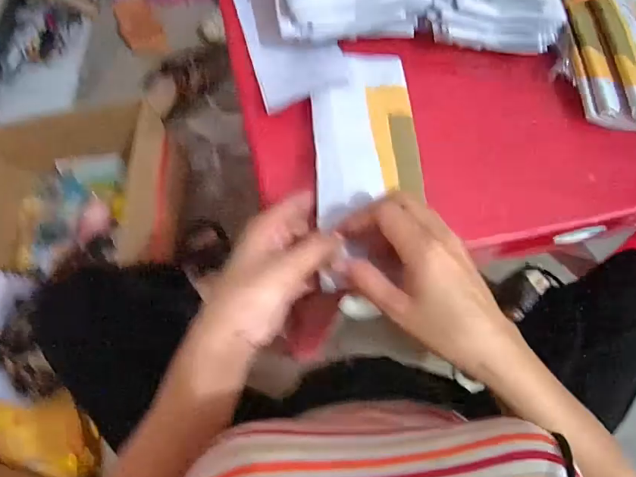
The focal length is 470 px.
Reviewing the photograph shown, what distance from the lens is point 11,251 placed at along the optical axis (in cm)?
92.2

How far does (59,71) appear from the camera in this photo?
107.3 centimetres

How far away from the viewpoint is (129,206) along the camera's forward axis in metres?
0.71

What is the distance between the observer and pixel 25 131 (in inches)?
40.27

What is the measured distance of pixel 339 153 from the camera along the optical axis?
15.58 inches

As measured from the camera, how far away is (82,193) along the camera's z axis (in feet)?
3.04

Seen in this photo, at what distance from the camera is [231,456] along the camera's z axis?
24.6cm

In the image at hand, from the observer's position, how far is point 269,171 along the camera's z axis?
0.42 metres

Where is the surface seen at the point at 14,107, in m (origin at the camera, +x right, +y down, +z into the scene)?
(-0.807, -0.382, 1.048)

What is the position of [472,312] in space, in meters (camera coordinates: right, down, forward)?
(0.099, 0.044, 0.283)

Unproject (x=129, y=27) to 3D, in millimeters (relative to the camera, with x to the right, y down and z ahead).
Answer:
(-458, -560, 1053)

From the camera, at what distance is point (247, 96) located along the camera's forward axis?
17.41 inches

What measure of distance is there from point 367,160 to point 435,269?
0.14m

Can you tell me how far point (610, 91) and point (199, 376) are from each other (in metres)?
0.48
